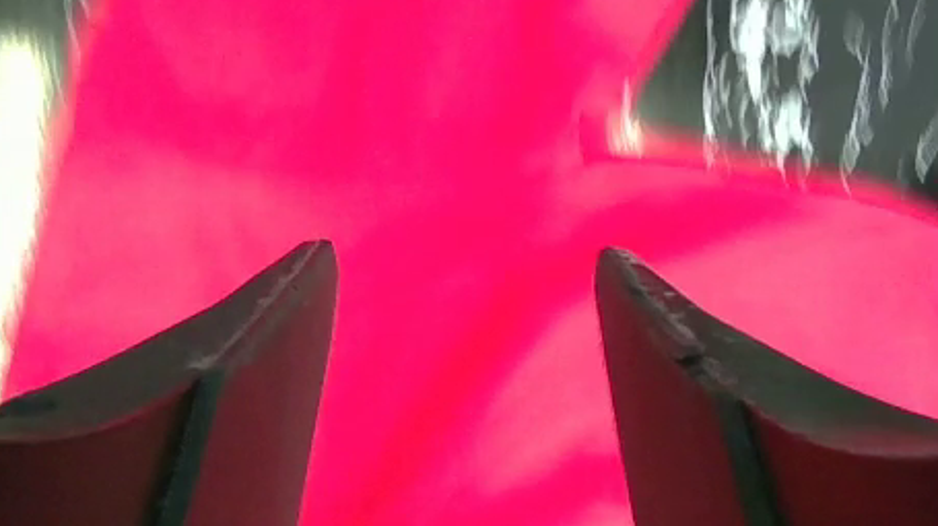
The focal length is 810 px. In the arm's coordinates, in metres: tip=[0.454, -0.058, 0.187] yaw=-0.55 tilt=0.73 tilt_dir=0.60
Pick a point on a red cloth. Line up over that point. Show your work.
Red cloth: at (378, 31)
Going straight down, the gripper lands at: (315, 117)
Offset right in the picture ≈ 0.025 m
Offset up in the picture ≈ 0.033 m
Picture right, in the arm's axes = (cos(yaw), sin(yaw)) = (cos(-0.55), sin(-0.55)) = (0.853, -0.523)
Picture up, in the arm's axes = (-sin(yaw), cos(yaw)) = (0.523, 0.853)
Move = offset right * picture right + offset up * picture up = 0.025 * (0.853, -0.523) + 0.033 * (0.523, 0.853) = (0.039, 0.015) m
Goal = tip + move = (0.454, -0.058) + (0.039, 0.015) = (0.493, -0.043) m
Distance to move = sqrt(0.039^2 + 0.015^2) = 0.042 m
Lined up already (within 0.02 m)? 0.042 >= 0.02, so no
